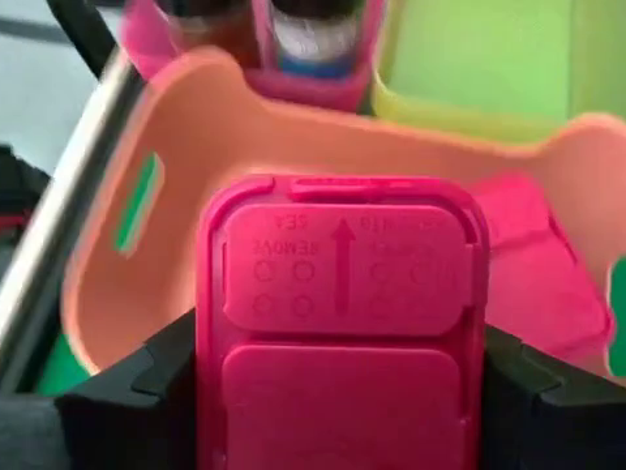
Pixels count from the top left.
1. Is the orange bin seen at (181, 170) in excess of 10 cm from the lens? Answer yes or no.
yes
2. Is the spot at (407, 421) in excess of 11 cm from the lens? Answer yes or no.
no
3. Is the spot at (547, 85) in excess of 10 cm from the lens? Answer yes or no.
yes
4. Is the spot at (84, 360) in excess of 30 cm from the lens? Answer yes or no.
no
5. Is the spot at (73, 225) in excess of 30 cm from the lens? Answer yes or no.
no
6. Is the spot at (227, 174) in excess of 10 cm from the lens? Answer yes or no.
yes
